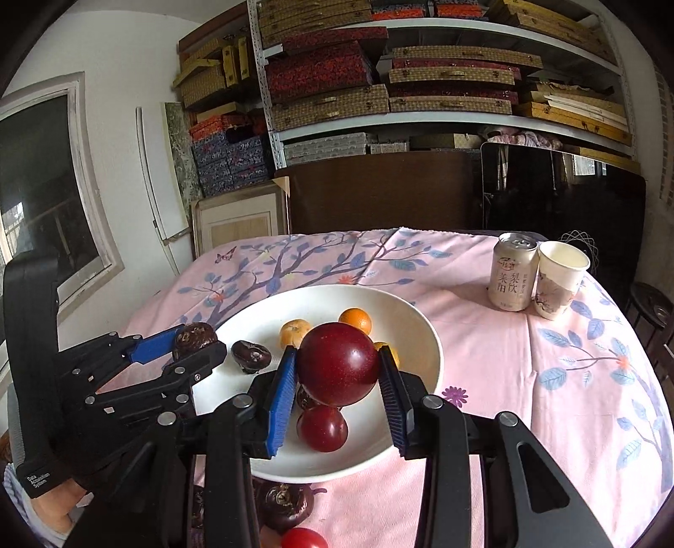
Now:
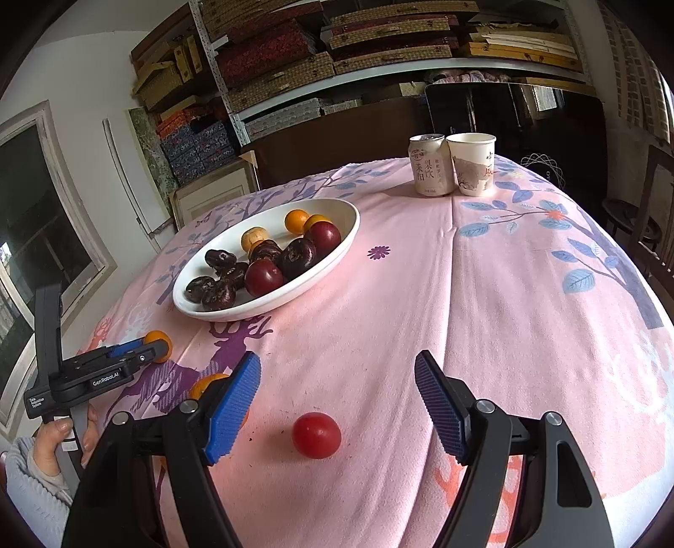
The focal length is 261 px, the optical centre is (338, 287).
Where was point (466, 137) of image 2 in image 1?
[557, 252]
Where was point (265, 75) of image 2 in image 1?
[315, 97]
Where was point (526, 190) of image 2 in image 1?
[598, 320]
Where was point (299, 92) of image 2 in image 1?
[348, 123]
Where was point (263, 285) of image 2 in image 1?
[322, 444]
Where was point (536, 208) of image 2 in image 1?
[608, 351]
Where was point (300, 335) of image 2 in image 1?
[362, 504]
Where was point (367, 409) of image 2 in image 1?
out of view
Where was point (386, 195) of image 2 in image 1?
[454, 295]
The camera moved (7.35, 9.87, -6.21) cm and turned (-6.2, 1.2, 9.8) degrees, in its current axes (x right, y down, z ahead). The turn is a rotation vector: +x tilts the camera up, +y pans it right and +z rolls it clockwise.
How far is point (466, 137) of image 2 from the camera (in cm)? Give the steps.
Match in image 1: (557, 252)
Lens distortion: too large to triangulate
Depth by eye ≈ 30.8 cm
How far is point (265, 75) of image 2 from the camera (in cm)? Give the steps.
Match in image 1: (315, 97)
Lens distortion: too large to triangulate
Depth by eye ≈ 87.2 cm
